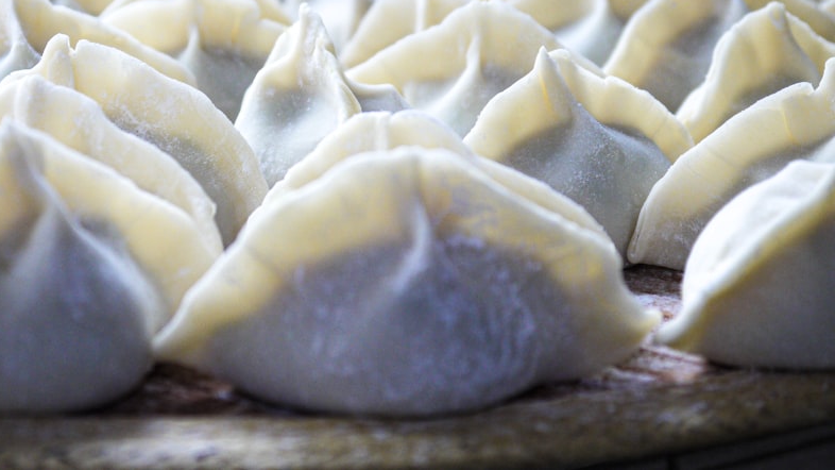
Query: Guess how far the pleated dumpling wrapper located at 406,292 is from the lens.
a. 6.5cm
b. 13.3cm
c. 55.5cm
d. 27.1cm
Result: d.
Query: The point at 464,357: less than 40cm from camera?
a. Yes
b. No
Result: a.
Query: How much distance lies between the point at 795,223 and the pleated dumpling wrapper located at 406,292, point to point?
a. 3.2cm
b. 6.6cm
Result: b.
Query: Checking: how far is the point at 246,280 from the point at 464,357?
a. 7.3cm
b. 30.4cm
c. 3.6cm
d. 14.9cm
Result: c.
